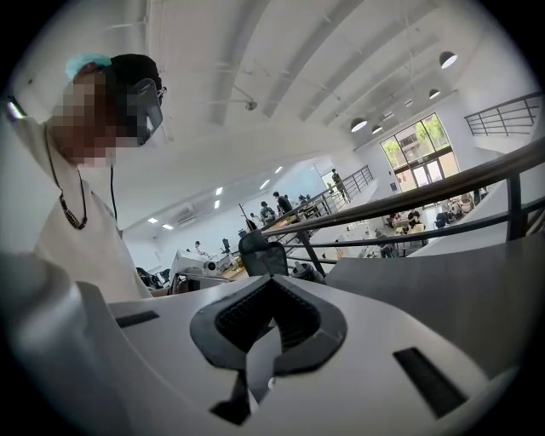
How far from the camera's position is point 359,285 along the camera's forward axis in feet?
1.55

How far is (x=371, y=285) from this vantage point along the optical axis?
1.418ft

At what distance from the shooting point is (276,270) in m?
1.00

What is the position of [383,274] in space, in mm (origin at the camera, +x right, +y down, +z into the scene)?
(488, 253, 440)

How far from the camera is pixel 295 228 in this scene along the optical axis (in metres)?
1.16

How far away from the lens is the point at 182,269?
0.23 meters

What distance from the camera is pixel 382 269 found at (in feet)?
1.53

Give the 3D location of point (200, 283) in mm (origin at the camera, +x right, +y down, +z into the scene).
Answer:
(-130, 118, 200)

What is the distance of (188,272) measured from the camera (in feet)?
0.75

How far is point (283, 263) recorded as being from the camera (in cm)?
96.7

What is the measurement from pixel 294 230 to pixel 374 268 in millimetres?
761

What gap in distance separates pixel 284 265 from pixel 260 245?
252mm

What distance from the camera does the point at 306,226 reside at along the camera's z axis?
1035 mm

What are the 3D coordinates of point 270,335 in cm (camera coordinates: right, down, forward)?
(-1.1, 51.1, 44.1)
